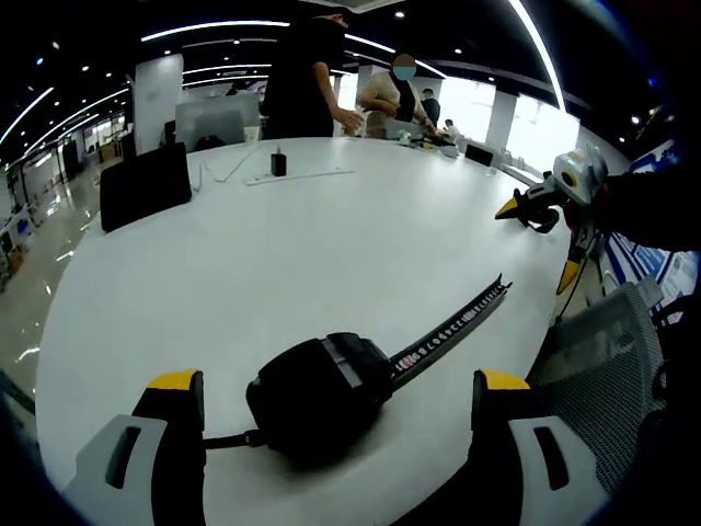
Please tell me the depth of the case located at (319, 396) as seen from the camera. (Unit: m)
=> 0.087 metres, roughly.
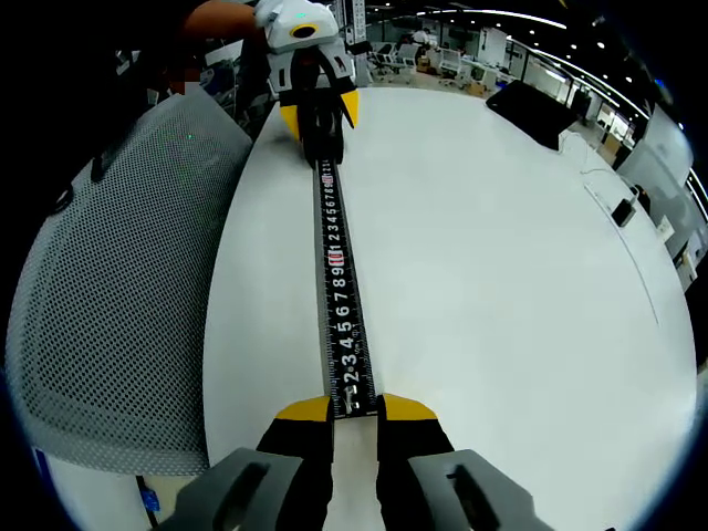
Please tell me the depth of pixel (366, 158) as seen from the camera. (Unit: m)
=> 0.246 metres, roughly.
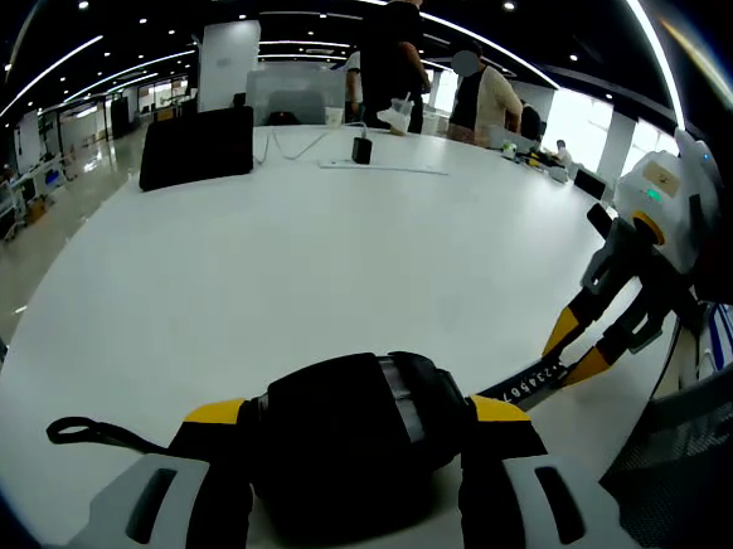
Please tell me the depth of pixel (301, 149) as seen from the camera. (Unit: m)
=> 0.575 metres, roughly.
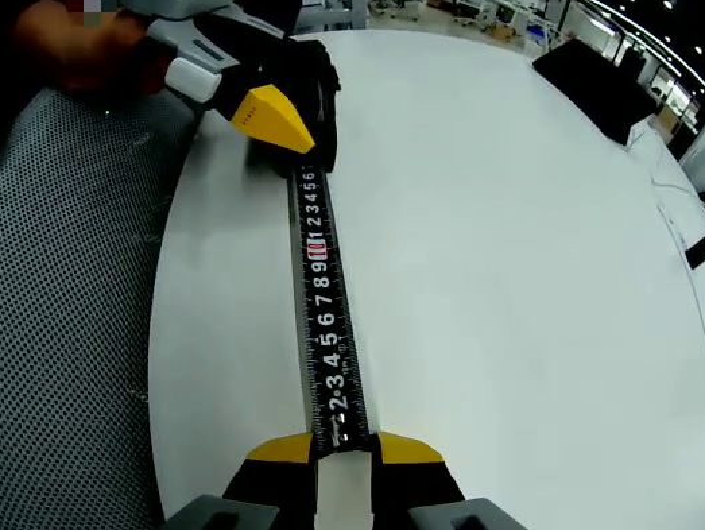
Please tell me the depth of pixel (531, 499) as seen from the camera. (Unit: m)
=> 0.093 metres, roughly.
